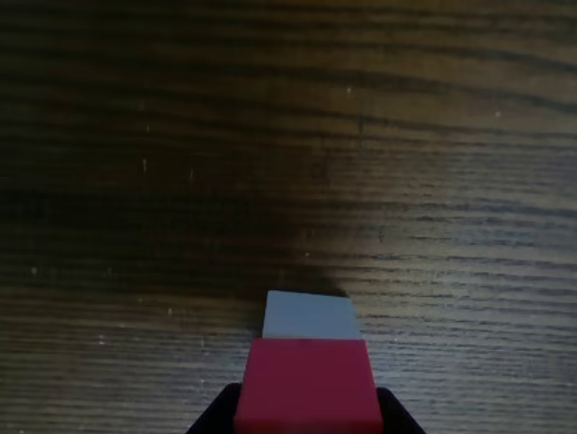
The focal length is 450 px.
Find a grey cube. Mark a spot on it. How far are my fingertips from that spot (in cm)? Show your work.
Where the fingertips would meet: at (303, 415), depth: about 9.6 cm
Grey cube: at (311, 317), depth: about 12.3 cm
Forward = object depth - fingertip depth = 12.3 - 9.6 = 2.7 cm
Right of the fingertips: about 0.2 cm
Down from the fingertips: about -1.7 cm
Distance = sqrt(forward^2 + right^2 + down^2) = sqrt(2.7^2 + 0.2^2 + (-1.7)^2) = 3.2 cm
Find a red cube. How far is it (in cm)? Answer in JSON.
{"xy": [311, 394], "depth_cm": 8.4}
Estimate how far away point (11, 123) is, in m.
0.121
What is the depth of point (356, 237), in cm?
13.3
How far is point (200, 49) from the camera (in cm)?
11.6
